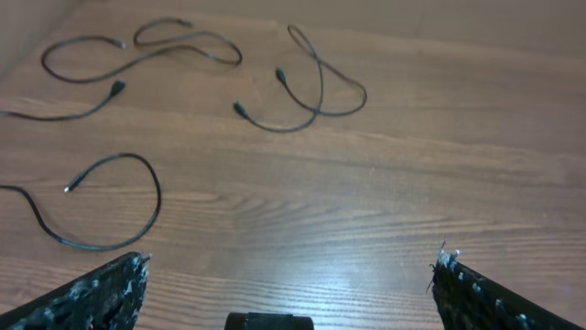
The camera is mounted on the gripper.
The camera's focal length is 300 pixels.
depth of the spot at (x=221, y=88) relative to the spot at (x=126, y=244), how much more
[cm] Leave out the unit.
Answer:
20.0
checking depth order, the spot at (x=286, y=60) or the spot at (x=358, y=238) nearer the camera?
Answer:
spot at (x=358, y=238)
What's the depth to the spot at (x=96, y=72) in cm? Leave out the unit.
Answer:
59.4
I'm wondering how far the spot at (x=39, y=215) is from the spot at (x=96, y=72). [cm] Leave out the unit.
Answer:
32.5
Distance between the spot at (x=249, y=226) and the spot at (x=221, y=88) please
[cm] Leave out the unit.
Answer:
30.7
